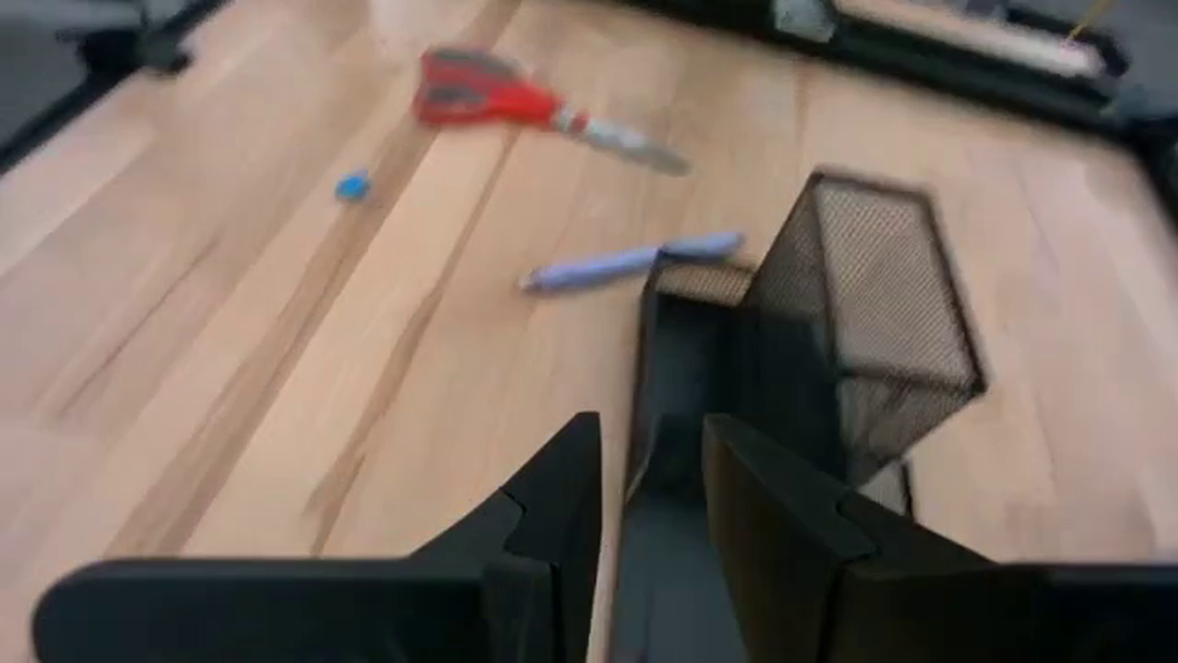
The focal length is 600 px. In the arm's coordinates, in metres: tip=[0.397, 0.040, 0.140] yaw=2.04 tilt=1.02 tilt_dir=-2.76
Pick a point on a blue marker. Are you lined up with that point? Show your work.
Blue marker: at (586, 273)
Where the gripper would land if lowered vertically: (558, 615)
Offset right in the picture ≈ 0.006 m
Offset up in the picture ≈ 0.167 m
Picture right, in the arm's axes = (cos(yaw), sin(yaw)) = (cos(2.04), sin(2.04)) = (-0.452, 0.892)
Picture up, in the arm's axes = (-sin(yaw), cos(yaw)) = (-0.892, -0.452)
Move = offset right × picture right + offset up × picture up = 0.006 × (-0.452, 0.892) + 0.167 × (-0.892, -0.452) = (-0.152, -0.070) m
New position = tip + move = (0.397, 0.040) + (-0.152, -0.070) = (0.245, -0.030) m
Distance to move = √((-0.152)² + (-0.070)²) = 0.167 m
Lined up (within 0.02 m)? 0.167 ≥ 0.02, so no
